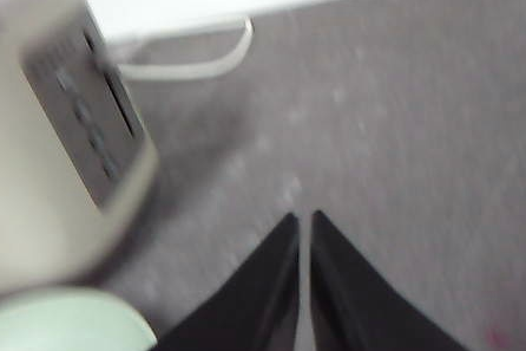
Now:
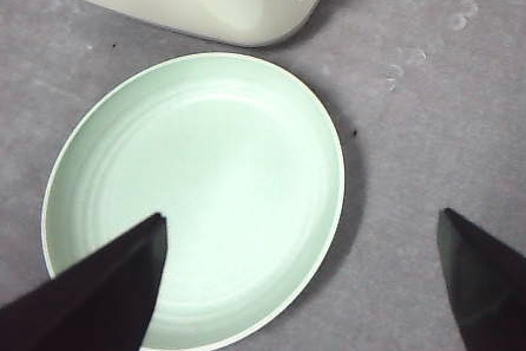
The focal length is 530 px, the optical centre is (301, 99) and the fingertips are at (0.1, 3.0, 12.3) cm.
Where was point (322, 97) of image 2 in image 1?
[146, 315]
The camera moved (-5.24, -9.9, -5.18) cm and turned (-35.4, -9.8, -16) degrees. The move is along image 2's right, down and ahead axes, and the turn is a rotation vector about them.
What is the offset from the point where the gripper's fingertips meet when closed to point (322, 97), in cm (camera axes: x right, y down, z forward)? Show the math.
Same point in image 1: (146, 315)
Lens distortion: small
Without the rotation = (146, 315) rotated by (35.4, 9.8, 16) degrees = (241, -59)
Parallax in y = -59 - 97 = -156 px
Pixels from centre = -59 - 99 = -158 px
Depth = (focal length * move down - pixels from centre * move ahead) / parallax = (530 * (-9.9) - (-158) * (-5.18)) / (-156) = (-5247 - 818.44) / (-156) = -6065.44 / (-156) = 38.9 cm
Right of the camera = (x - centre x) * depth / focal length = (322 - 301) * 38.9 / 530 = 1.5 cm
Down from the camera = (y - centre y) * depth / focal length = (97 - 99) * 38.9 / 530 = -0.1 cm
Offset = (right, down, depth) - fingertips = (1.5, -0.1, 38.9) - (0.1, 3.0, 12.3) = (1.4, -3.1, 26.6) cm
Would closing now pinch that exact spot? no
